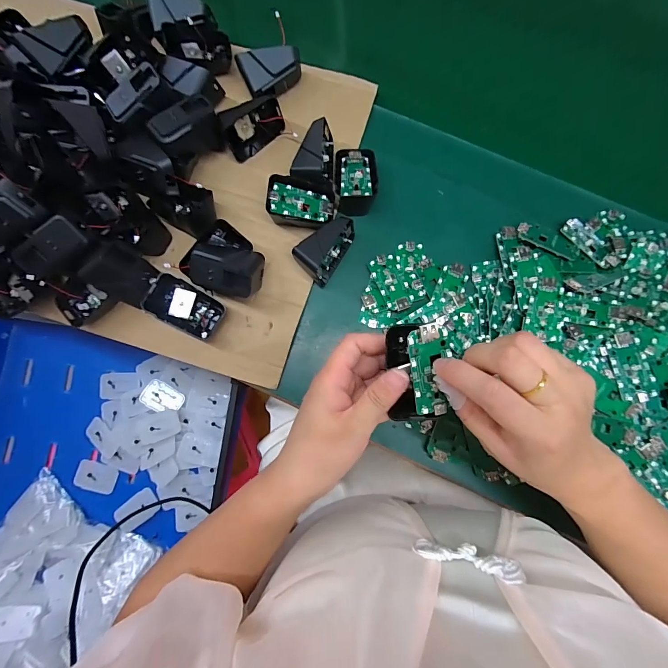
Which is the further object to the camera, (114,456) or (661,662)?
(114,456)

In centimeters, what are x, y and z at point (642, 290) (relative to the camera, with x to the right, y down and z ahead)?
(30.2, -4.3, 33.2)

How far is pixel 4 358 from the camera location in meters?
0.65

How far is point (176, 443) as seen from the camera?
597 millimetres

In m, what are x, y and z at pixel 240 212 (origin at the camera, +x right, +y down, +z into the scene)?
(-0.104, -0.136, 0.390)

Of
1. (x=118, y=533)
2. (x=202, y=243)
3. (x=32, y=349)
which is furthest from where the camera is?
(x=32, y=349)

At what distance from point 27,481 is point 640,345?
909mm

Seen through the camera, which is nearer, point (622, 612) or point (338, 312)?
point (622, 612)

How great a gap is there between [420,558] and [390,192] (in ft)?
1.13

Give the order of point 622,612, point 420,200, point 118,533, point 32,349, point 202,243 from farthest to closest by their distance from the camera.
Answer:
point 32,349 > point 118,533 > point 420,200 > point 202,243 > point 622,612

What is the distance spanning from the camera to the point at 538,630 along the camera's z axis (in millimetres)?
176

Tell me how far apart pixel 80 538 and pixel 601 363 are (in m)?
0.78

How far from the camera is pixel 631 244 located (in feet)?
1.17

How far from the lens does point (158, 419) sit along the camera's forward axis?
1.967 feet

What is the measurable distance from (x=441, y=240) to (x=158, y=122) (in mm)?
312

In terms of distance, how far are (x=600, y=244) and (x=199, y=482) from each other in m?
0.66

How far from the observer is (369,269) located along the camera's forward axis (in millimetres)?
371

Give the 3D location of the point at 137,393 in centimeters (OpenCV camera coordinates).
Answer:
(-34.4, 10.3, 62.2)

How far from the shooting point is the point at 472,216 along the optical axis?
38.1 cm

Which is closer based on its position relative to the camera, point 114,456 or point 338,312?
point 338,312

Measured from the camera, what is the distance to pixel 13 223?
325 mm

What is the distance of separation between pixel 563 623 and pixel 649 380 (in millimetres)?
249

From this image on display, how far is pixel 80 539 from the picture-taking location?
23.05 inches
